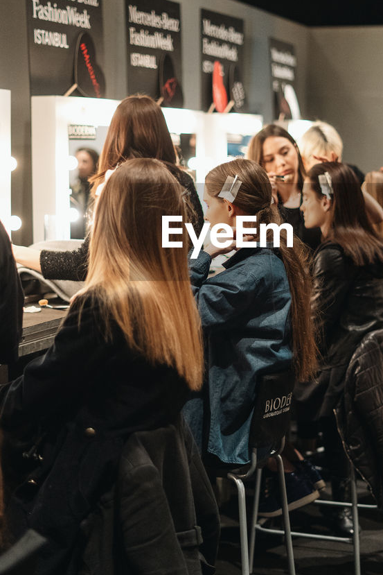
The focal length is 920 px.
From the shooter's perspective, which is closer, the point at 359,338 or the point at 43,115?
the point at 359,338

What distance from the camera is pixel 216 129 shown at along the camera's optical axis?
486 cm

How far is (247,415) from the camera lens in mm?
2386

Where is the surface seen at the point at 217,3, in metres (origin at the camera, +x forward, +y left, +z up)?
(5.27, -0.15, 1.64)

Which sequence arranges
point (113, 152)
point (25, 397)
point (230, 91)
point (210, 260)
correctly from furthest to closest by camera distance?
1. point (230, 91)
2. point (113, 152)
3. point (210, 260)
4. point (25, 397)

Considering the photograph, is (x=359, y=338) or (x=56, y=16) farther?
(x=56, y=16)

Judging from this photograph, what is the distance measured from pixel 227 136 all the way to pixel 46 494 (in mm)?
3401

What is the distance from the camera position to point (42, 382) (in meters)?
1.79

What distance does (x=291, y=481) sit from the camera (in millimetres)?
3138

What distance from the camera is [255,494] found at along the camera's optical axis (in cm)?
301

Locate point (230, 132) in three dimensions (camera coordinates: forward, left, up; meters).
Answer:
(5.01, -0.22, 0.84)

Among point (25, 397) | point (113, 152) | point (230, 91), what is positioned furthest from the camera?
point (230, 91)

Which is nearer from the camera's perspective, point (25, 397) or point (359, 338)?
point (25, 397)

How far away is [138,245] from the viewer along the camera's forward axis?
182 centimetres

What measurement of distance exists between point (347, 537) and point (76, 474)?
1.84 metres

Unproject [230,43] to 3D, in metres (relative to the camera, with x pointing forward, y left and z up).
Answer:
(5.38, -0.23, 1.44)

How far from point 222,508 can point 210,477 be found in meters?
0.93

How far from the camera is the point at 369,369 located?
284cm

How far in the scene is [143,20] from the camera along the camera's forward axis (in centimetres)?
438

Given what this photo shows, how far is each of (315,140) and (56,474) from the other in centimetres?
277

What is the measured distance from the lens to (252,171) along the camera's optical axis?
247 centimetres

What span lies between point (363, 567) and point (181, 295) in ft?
5.72

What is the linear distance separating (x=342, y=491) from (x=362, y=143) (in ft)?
12.0
